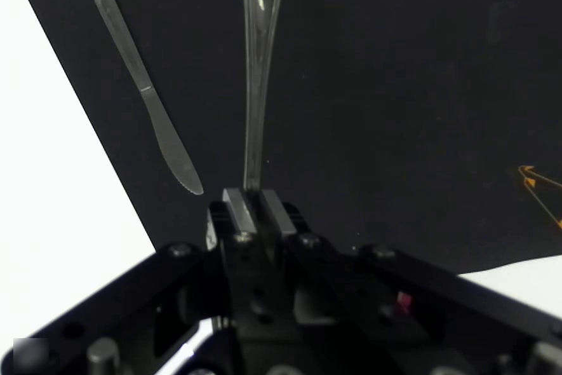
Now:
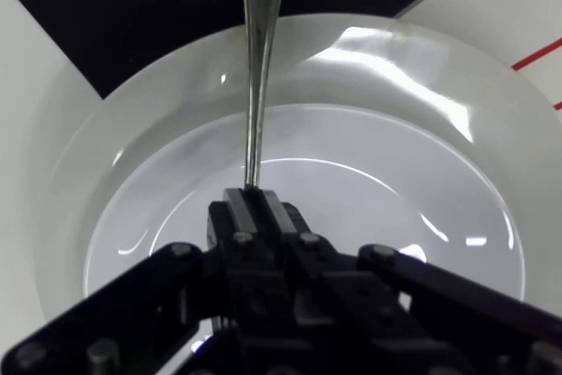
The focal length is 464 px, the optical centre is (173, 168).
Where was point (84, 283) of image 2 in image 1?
hidden
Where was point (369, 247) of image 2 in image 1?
on the gripper
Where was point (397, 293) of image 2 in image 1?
on the gripper
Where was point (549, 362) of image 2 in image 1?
on the gripper
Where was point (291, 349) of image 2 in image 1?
on the gripper
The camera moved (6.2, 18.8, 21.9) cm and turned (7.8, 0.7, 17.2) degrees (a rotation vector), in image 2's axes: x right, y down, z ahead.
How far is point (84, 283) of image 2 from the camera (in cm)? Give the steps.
Same point in image 1: hidden, so can't triangulate
Depth ≈ 21.2 cm
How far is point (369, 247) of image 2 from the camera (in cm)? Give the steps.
Same point in image 1: it moves with the camera, so can't triangulate
Depth ≈ 12.8 cm
